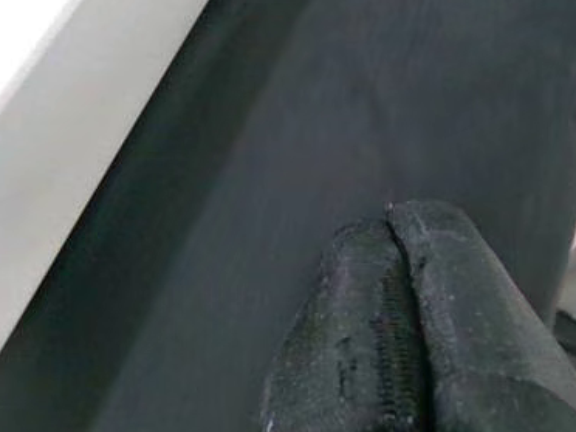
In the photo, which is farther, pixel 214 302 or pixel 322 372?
pixel 214 302

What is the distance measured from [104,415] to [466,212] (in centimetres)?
6.8

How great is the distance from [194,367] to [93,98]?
47mm

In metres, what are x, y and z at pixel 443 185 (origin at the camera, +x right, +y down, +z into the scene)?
(0.028, -0.006, 0.112)

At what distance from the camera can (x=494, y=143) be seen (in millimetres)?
113

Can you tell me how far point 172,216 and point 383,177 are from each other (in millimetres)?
38

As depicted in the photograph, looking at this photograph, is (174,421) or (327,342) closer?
(327,342)

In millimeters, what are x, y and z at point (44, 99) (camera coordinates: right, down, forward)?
(-35, -17, 93)

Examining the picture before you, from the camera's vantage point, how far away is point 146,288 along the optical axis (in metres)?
0.111

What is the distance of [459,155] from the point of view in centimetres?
11.4

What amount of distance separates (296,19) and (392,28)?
19mm

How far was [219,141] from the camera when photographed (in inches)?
4.58

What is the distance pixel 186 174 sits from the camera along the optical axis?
0.115 m

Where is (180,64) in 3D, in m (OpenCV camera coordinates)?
(-0.020, -0.029, 0.120)

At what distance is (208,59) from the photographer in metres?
0.121

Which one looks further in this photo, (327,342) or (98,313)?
(98,313)

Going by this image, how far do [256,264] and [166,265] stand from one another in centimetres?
1.5

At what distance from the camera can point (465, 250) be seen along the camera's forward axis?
7.3cm

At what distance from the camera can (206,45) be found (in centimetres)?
12.2

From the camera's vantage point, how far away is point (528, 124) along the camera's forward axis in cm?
11.4
